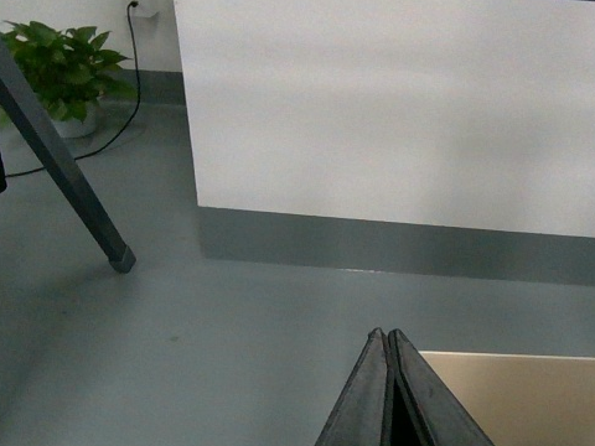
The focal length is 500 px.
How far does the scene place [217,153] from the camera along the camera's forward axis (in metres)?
0.904

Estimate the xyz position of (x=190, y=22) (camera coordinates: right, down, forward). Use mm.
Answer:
(-160, -301, 776)

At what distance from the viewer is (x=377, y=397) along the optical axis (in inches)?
2.97

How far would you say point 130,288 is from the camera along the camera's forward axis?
961 millimetres

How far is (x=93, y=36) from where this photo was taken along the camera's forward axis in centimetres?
153.0

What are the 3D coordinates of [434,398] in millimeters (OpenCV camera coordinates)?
(21, 28, 75)

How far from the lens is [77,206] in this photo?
0.830 meters

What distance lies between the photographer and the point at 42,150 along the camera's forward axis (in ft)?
2.425

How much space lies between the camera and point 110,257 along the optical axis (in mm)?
956

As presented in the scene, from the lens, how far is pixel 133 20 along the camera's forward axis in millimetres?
1533

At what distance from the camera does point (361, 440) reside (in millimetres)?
66

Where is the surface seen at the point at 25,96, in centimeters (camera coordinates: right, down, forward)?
(-35.4, -16.5, 68.0)
